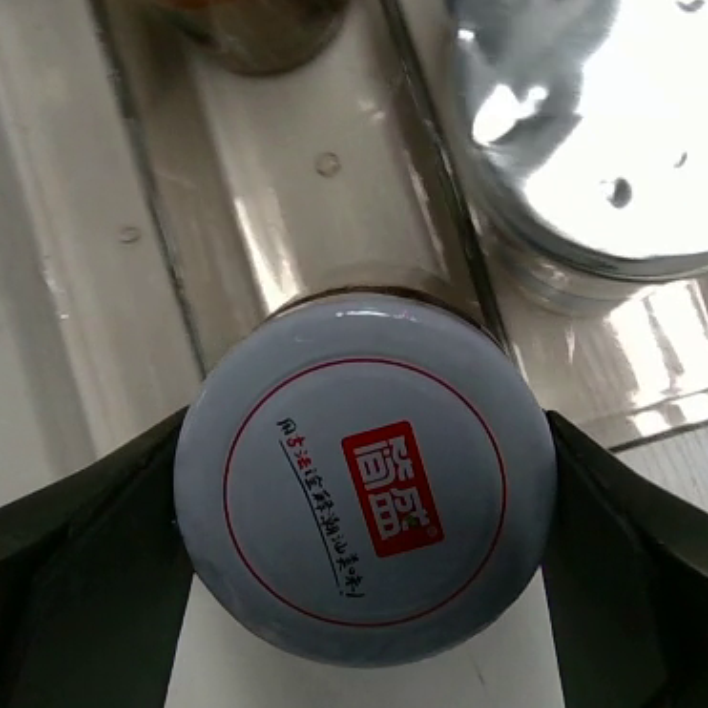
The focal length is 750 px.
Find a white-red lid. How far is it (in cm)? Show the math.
Pixel: (367, 506)
Opposite edges: (176, 479), (554, 479)
Apparent size = 554 − 176 = 378 px
Real size ≈ 5.8 cm
Distance from the camera = focal length × real size / apparent size = 750 × 5.8 / 378 = 11.5 cm
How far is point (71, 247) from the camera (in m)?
0.277
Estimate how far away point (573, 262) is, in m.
0.104
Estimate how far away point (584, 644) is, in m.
0.107
